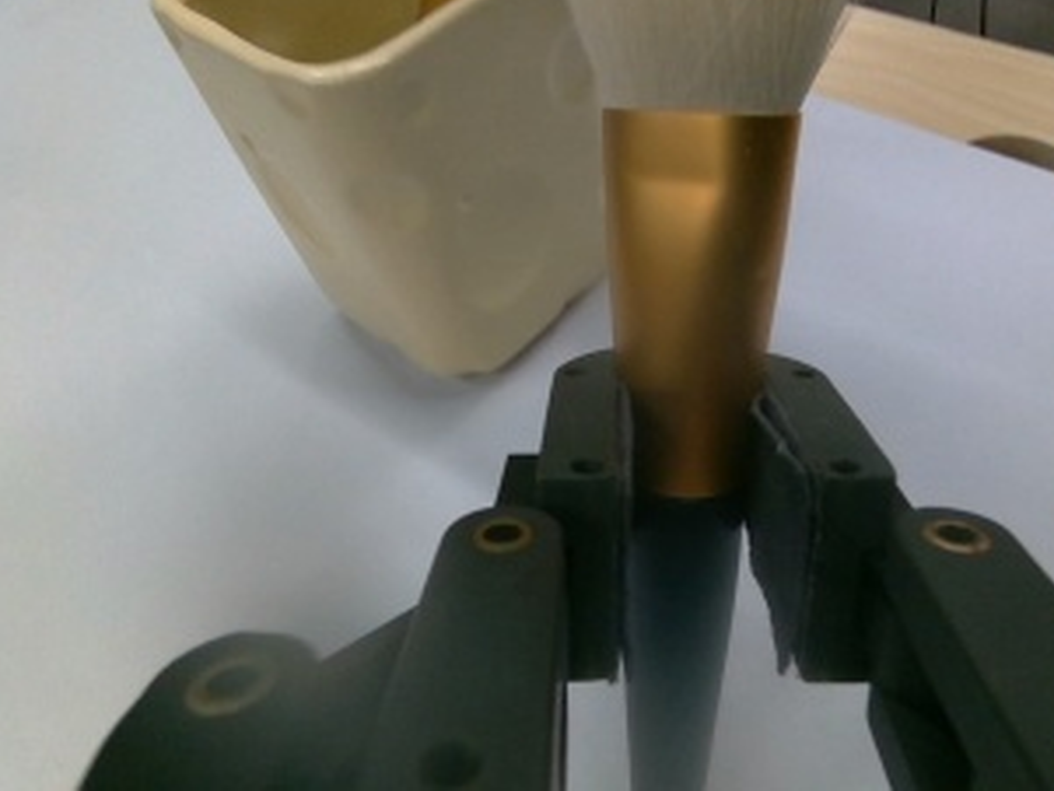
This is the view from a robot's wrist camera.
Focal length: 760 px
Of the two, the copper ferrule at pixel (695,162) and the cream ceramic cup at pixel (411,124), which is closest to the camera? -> the copper ferrule
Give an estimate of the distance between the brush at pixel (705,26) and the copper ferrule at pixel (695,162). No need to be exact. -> about 0.01 metres
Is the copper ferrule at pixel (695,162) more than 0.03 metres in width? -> no
